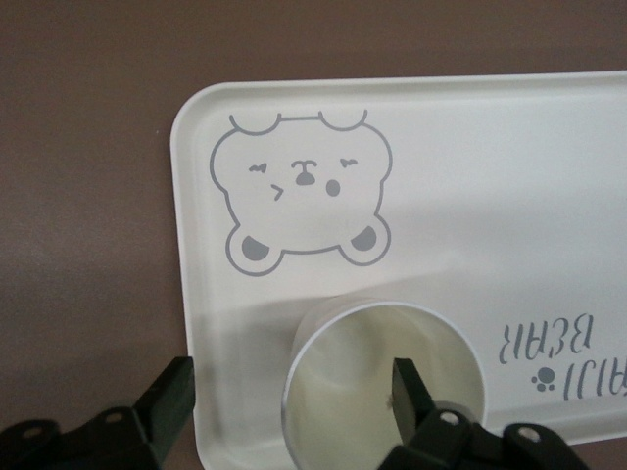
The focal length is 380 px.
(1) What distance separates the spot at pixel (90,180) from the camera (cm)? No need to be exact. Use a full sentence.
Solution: From the viewpoint of this photo, the spot at pixel (90,180) is 20 cm away.
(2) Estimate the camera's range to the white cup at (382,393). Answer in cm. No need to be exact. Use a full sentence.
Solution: The scene depth at the white cup at (382,393) is 20 cm.
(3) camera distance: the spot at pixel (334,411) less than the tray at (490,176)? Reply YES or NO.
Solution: YES.
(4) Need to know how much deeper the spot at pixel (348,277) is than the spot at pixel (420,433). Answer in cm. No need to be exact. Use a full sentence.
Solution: The front-to-back separation from the spot at pixel (420,433) back to the spot at pixel (348,277) is 12 cm.
